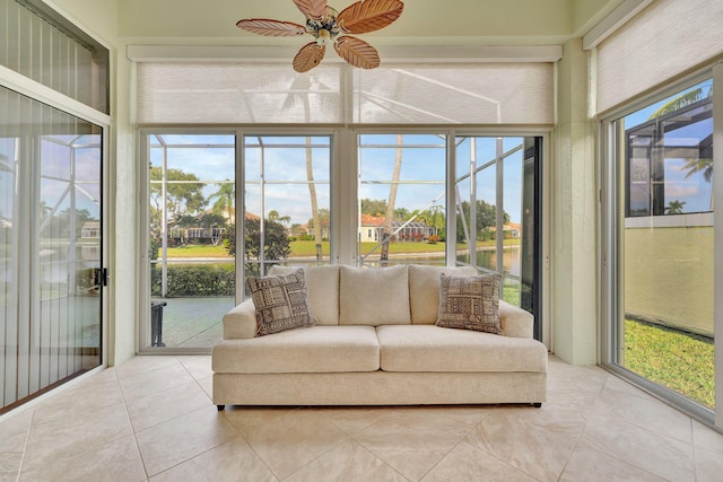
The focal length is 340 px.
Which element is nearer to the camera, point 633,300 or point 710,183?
point 710,183

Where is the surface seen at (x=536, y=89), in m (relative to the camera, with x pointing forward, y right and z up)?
(3.22, 1.67, 1.45)

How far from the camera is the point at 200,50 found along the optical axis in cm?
312

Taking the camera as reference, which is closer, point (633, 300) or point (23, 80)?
point (23, 80)

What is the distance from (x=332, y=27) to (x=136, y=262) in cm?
278

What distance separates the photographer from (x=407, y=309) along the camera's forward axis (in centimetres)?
279

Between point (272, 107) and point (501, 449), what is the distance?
10.4ft

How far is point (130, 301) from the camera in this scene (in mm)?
3174

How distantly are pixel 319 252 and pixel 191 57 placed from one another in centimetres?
217

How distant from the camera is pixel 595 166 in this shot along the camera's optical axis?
3.01 metres

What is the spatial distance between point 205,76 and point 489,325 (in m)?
3.32

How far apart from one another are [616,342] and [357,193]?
8.64ft

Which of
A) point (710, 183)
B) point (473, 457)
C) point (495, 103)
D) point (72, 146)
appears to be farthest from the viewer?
point (495, 103)

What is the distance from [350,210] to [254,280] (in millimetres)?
1198

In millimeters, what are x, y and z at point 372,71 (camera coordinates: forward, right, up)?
(3189, 102, 1605)

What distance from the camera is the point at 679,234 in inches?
89.7

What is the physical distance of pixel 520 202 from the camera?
3.48 metres

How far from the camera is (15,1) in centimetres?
224

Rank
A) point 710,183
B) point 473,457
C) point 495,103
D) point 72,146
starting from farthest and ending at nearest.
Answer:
point 495,103, point 72,146, point 710,183, point 473,457

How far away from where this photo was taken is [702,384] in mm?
2178

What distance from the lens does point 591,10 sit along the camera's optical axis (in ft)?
9.11

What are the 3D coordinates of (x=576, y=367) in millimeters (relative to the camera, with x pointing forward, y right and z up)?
(2932, 1874, -1102)

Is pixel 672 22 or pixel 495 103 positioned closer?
pixel 672 22
